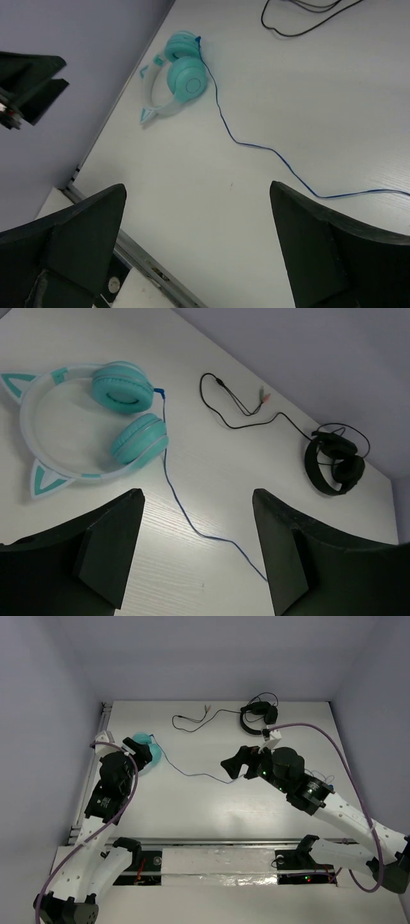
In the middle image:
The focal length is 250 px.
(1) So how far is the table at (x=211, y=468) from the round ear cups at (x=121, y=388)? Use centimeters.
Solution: Close to 21.2 centimeters.
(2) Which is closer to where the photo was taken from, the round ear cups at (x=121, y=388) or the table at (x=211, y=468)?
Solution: The round ear cups is closest.
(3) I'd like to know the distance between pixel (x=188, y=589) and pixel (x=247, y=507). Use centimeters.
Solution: approx 18.8 centimeters
